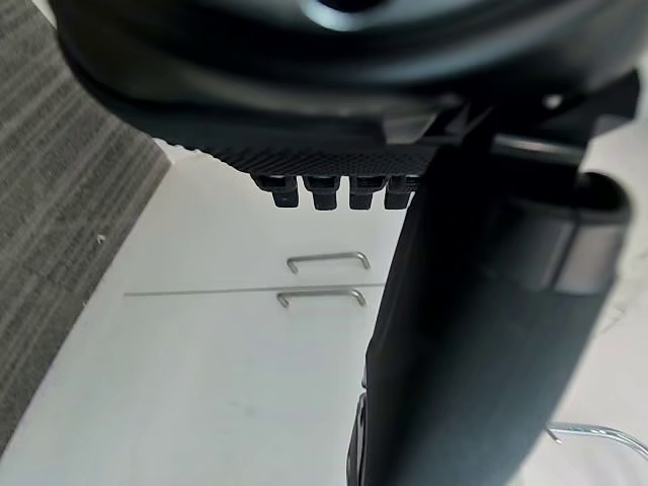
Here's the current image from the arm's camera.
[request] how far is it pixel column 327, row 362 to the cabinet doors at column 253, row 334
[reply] That's roughly 0.132m.
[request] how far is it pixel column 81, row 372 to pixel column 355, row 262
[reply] That's roughly 0.532m.
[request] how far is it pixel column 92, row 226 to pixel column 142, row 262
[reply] That's roughly 0.140m.
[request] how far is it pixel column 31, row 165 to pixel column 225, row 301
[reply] That's roughly 0.463m.
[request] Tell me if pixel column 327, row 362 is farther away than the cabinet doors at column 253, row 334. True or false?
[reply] false
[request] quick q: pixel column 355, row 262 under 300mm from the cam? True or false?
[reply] false
